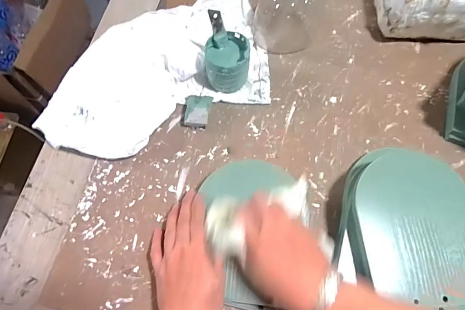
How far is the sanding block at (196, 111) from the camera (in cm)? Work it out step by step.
Opposite edges: (199, 95), (194, 127)
True size: about 4.7 cm
Apparent size = sqrt((199 - 194)^2 + (127 - 95)^2) = 32 px
Focal length: about 310 px
Depth = focal length * true size / apparent size = 310 * 4.7 / 32 = 45.5 cm
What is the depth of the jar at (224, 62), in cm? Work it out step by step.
Opposite edges: (227, 31), (227, 93)
True size: about 9.1 cm
Apparent size = 93 - 31 = 62 px
Depth = focal length * true size / apparent size = 310 * 9.1 / 62 = 45.5 cm
